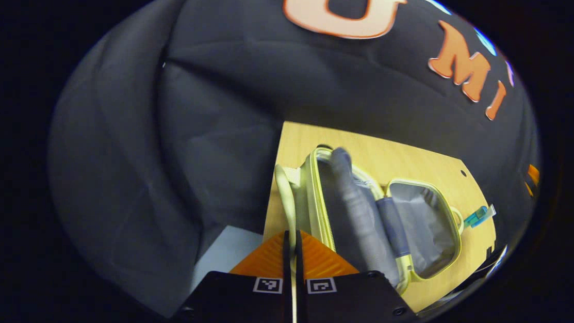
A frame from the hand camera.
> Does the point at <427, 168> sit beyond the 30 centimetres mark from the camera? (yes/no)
yes
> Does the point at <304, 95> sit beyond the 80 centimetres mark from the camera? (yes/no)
no
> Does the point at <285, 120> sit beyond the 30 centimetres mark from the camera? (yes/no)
yes
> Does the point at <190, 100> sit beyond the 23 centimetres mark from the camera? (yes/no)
yes
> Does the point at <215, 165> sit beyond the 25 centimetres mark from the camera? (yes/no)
yes
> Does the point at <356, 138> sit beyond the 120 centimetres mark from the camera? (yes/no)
no
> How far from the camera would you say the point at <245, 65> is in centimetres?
40.6 centimetres
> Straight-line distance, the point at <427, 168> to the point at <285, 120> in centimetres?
61.0 centimetres
